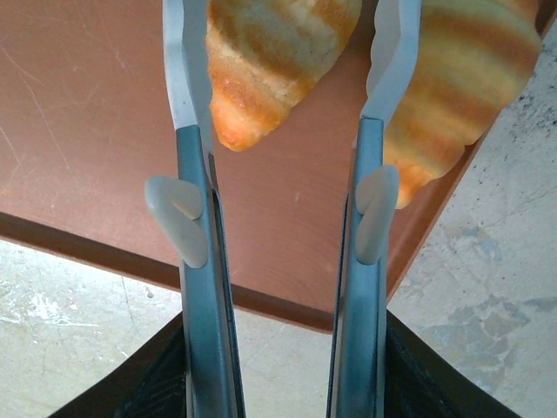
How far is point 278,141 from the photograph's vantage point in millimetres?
197

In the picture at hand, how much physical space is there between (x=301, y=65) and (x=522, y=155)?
17.1 cm

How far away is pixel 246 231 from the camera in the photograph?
213mm

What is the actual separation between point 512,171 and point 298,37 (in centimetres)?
17.6

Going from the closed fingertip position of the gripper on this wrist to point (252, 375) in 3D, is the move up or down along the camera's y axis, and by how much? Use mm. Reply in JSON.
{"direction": "down", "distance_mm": 94}

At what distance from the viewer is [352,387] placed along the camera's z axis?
69mm

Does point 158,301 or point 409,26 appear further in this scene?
point 158,301

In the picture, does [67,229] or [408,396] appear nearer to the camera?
[408,396]

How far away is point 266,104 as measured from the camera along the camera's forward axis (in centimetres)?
15.3

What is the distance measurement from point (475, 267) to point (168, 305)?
0.219 meters

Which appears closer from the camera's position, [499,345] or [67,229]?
[67,229]

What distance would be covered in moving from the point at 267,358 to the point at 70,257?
0.492 feet

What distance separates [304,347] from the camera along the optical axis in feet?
0.824

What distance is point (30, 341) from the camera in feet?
0.733

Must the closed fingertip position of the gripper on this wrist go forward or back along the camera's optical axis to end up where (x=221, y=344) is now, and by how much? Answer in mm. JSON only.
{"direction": "back", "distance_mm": 23}

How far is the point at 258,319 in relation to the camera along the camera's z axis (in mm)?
239

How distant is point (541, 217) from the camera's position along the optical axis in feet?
0.784

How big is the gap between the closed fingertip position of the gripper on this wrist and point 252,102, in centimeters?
9.8

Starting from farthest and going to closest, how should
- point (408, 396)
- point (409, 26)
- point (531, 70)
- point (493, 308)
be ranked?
point (493, 308), point (531, 70), point (409, 26), point (408, 396)

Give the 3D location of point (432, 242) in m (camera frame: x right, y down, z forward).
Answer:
(0.106, 0.025, 0.235)

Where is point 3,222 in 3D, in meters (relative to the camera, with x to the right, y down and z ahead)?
(-0.157, 0.009, 0.193)

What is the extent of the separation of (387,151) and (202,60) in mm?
117

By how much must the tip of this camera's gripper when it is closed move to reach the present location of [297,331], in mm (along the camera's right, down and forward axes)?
(12, 57, 150)

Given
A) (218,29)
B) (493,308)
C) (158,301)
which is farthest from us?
(493,308)

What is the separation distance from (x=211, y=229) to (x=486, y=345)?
0.286m

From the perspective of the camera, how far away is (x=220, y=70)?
0.145 metres

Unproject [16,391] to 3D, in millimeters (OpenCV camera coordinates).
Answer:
(-181, 128, 235)
